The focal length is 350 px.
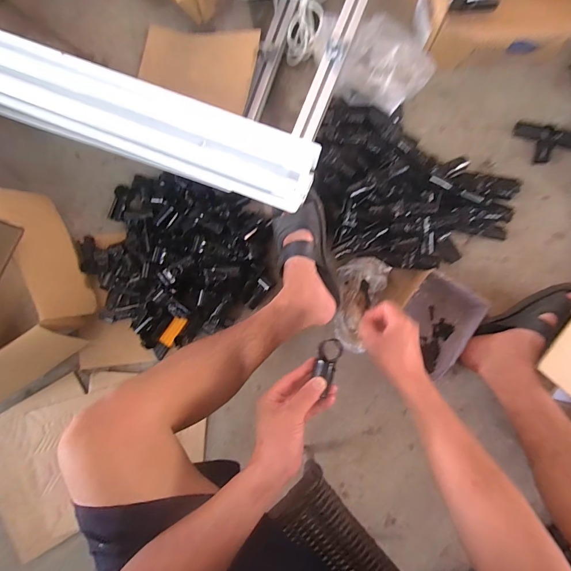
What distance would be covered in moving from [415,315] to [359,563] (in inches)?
17.79

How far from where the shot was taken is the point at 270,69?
802 millimetres

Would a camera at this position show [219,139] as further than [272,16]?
No

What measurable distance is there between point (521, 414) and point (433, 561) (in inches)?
15.29

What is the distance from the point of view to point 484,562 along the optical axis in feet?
1.25

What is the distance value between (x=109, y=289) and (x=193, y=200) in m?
0.27

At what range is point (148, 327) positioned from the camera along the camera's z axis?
30.26 inches

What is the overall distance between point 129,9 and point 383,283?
97.7cm

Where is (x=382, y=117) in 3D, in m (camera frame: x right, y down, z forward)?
(0.216, -0.375, 0.772)

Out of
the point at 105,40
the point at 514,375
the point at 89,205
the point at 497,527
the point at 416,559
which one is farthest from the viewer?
the point at 105,40

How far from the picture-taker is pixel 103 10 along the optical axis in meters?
0.92

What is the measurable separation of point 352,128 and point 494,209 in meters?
0.35

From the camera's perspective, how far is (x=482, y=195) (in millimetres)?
733

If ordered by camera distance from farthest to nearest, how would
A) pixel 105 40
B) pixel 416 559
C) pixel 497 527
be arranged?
pixel 105 40
pixel 416 559
pixel 497 527

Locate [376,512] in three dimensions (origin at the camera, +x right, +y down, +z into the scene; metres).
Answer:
(0.194, 0.484, 0.738)

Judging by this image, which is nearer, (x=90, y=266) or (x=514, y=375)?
(x=514, y=375)

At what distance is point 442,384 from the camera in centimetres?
75.1

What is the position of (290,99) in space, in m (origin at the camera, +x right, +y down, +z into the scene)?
(0.013, -0.443, 0.826)

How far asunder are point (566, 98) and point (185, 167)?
0.87m

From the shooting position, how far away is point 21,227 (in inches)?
27.45

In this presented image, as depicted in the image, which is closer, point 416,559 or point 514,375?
point 514,375

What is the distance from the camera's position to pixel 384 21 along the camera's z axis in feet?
2.43

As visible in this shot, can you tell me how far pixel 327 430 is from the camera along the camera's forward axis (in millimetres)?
736
